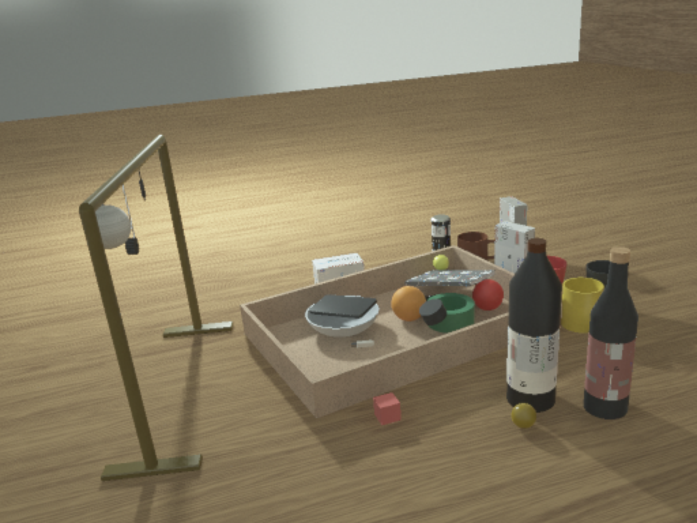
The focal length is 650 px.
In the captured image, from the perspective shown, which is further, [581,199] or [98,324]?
[581,199]

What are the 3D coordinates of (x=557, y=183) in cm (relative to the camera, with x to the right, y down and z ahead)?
(80.2, -30.0, 245.4)

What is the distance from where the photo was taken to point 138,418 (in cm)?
102.9

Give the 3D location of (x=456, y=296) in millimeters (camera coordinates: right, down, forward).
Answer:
(252, 81, 1486)

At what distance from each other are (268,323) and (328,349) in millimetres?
192

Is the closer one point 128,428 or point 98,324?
point 128,428

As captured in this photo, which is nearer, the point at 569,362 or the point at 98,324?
the point at 569,362

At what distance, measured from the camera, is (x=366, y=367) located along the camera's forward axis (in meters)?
1.194

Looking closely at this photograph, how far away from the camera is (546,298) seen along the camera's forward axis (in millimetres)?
1049

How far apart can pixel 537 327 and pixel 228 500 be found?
22.46 inches

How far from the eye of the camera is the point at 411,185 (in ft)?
8.443

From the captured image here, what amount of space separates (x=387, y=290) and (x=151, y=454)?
2.512 ft

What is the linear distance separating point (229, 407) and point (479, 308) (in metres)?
0.636

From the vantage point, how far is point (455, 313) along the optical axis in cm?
140.5

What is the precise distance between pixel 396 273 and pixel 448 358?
0.408 metres

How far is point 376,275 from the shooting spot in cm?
162.2

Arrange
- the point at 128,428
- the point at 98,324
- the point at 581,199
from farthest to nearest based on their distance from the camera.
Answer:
the point at 581,199 > the point at 98,324 > the point at 128,428

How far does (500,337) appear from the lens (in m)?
1.335

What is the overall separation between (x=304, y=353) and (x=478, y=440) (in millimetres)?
461

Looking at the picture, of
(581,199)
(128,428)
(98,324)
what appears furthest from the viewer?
(581,199)

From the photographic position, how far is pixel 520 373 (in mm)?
1115

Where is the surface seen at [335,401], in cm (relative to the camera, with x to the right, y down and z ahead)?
(-2.3, 25.7, 118.4)

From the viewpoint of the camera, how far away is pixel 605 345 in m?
1.049
